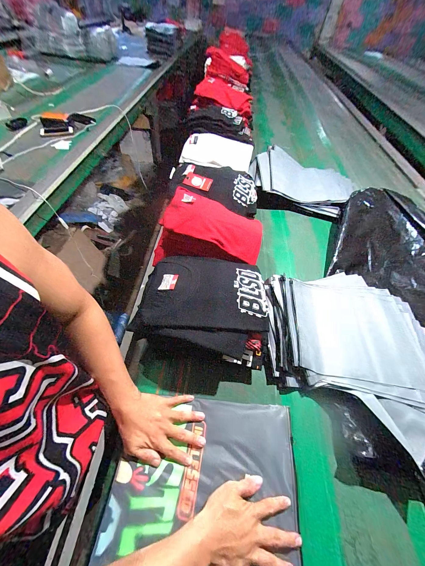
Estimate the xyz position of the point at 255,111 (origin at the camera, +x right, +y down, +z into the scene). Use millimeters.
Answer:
(301, -1187, 1470)

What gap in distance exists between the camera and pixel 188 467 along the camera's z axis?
1.326ft

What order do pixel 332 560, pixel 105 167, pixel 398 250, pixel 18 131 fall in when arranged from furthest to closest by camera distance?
pixel 105 167 > pixel 18 131 > pixel 398 250 > pixel 332 560

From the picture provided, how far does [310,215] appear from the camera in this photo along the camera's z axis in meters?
0.976

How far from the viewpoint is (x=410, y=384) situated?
0.530 m

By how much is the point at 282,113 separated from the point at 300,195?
1438 mm

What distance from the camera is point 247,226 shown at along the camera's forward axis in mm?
631

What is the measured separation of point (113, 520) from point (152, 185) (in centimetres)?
247.1

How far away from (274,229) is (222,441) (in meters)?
0.756

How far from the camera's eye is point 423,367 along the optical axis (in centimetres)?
56.2

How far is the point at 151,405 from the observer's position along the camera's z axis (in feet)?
1.435

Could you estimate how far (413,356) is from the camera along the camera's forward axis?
57.9 cm

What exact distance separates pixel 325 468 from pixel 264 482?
5.56 inches

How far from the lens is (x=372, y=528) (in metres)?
0.389

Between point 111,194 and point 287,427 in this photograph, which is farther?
point 111,194

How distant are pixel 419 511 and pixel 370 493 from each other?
88 mm

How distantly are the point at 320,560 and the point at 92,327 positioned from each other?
22.60 inches

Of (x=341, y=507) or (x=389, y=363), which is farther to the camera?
(x=389, y=363)

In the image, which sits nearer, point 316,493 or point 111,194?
point 316,493

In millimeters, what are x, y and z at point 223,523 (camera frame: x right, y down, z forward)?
(18, 387, 341)

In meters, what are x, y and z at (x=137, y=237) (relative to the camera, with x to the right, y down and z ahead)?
(-0.696, -0.422, 1.963)

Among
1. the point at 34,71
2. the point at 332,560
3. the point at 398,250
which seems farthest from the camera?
the point at 34,71

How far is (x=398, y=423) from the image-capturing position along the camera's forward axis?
0.472m
